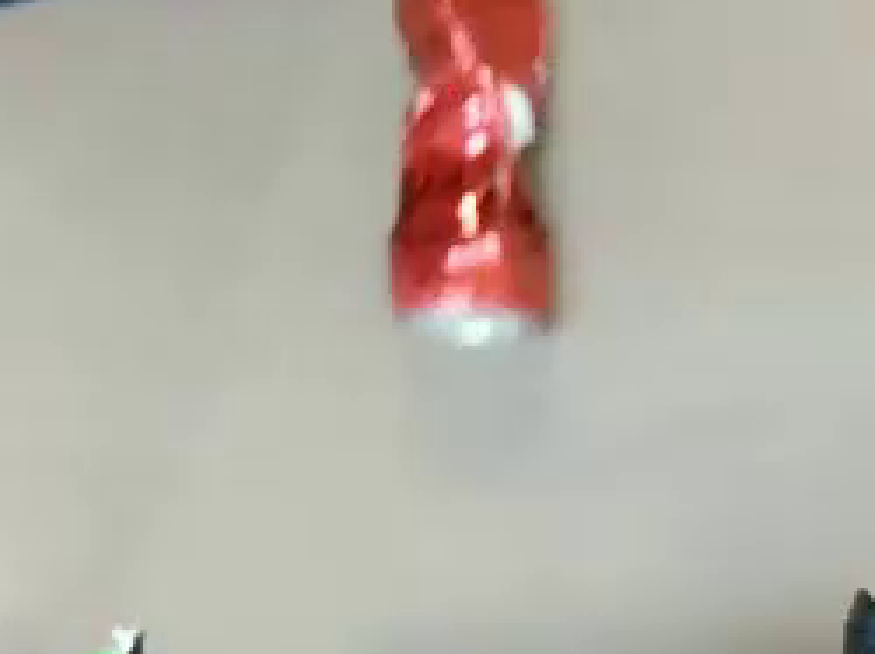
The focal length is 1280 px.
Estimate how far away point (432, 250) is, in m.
0.419
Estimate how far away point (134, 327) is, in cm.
49.7
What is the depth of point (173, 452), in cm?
48.5
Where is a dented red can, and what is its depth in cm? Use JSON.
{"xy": [474, 197], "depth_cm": 41.9}
